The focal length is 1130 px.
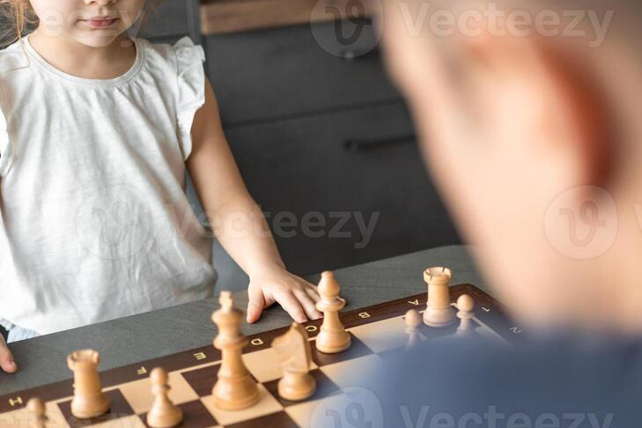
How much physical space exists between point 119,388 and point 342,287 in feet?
1.18

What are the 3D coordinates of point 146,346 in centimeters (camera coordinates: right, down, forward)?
(-20, 15, 131)

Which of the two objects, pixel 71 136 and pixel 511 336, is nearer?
pixel 511 336

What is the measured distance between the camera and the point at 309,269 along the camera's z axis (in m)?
2.67

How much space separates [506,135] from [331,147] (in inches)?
79.8

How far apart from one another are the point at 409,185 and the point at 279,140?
0.36 metres

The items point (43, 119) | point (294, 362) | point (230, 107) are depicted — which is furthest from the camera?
point (230, 107)

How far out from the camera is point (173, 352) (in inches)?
50.7

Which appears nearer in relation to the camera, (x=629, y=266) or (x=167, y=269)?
(x=629, y=266)

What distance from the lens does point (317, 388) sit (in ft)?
3.84

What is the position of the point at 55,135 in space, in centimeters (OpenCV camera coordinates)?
(-40, -12, 175)

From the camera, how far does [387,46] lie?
60 centimetres

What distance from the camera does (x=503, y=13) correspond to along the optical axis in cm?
51

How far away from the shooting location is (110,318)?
5.76ft

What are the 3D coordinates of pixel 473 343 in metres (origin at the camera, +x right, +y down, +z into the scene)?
(0.07, 0.06, 0.55)

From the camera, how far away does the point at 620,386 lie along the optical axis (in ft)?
1.61

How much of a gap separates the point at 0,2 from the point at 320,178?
858mm

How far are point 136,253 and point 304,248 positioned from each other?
0.90 m

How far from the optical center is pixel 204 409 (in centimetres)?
114

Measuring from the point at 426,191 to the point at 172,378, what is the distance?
156 cm

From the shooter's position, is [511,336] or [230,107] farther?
[230,107]

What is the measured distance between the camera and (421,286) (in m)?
1.43

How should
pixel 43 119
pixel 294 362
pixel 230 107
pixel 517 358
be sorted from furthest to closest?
1. pixel 230 107
2. pixel 43 119
3. pixel 294 362
4. pixel 517 358
